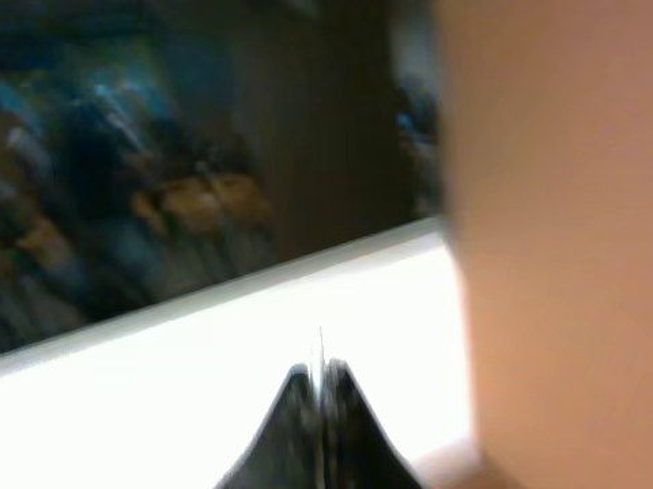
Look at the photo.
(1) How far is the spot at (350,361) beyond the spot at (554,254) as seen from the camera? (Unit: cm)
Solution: 10.1 centimetres
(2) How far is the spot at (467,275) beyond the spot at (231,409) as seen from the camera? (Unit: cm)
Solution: 9.4 centimetres
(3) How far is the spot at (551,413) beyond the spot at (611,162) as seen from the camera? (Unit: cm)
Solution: 16.6 centimetres
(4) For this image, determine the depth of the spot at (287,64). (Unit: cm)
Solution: 57.5 centimetres
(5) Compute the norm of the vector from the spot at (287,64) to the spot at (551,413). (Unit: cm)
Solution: 57.5 centimetres
